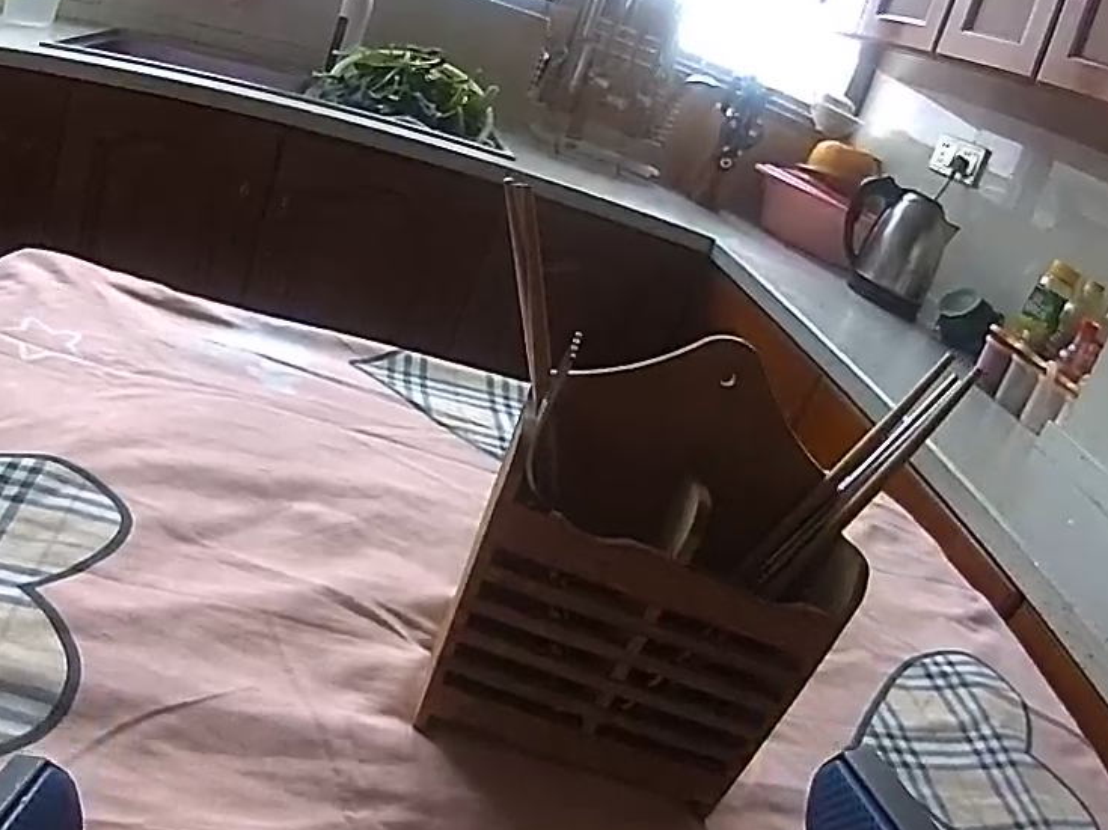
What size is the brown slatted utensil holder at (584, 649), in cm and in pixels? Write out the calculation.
Actual span ≈ 19.0 cm
Edge pixels: (593, 772), (749, 346)
Apparent span = √((749 − 593)² + (772 − 346)²) = 454 px
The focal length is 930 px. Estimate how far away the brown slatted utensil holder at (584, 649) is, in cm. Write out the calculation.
Depth = focal length × actual span ÷ apparent span = 930 × 19.0 ÷ 454 = 38.9 cm
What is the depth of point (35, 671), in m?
0.333
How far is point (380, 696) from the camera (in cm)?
39.4
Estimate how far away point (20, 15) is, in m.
1.467
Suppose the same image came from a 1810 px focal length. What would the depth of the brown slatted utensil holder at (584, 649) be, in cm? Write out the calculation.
Depth = focal length × actual span ÷ apparent span = 1810 × 19.0 ÷ 454 = 75.7 cm
